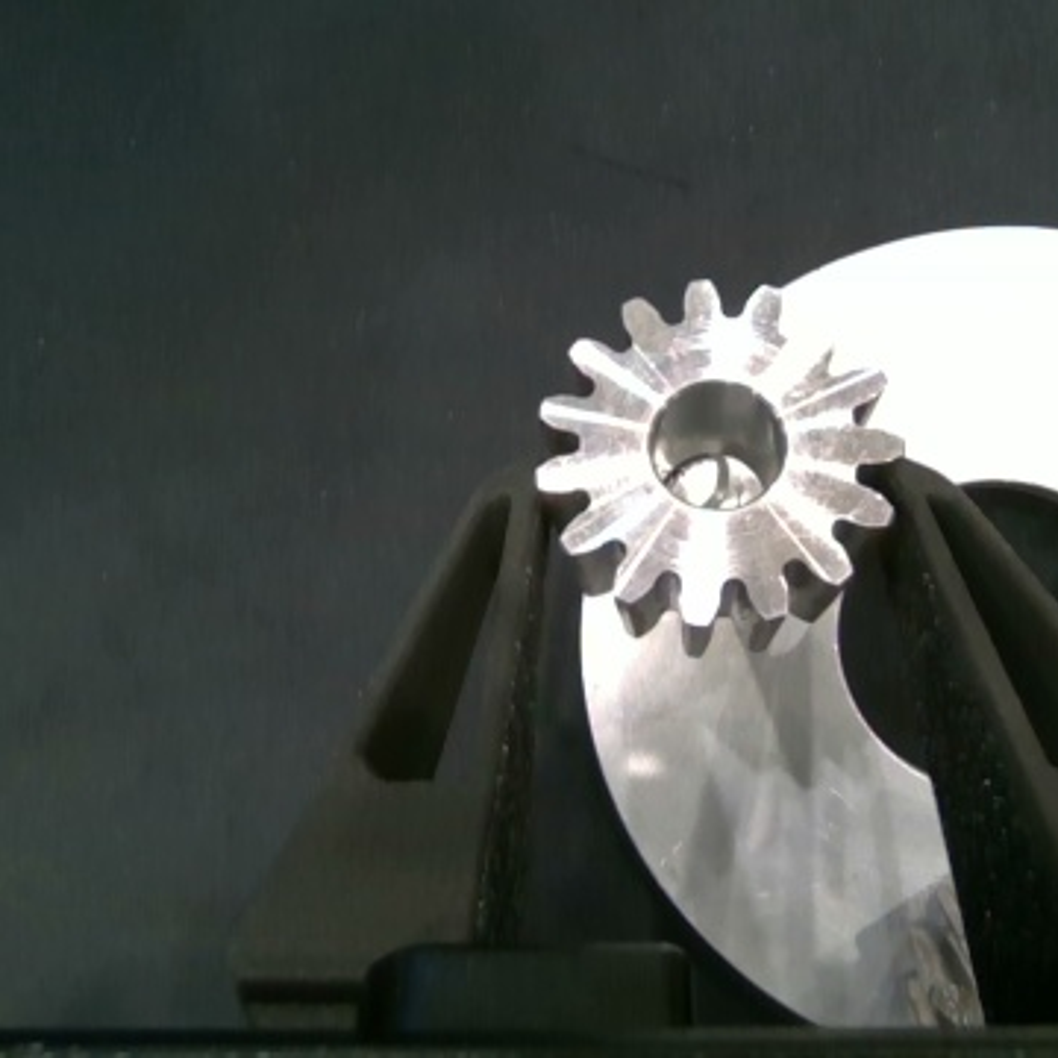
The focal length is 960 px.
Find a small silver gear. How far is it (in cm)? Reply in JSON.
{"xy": [730, 442], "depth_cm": 11.5}
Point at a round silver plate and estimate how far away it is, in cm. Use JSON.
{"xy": [1015, 321], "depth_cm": 16.2}
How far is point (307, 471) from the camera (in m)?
0.189
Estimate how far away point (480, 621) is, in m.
0.095
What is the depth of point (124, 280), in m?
0.201
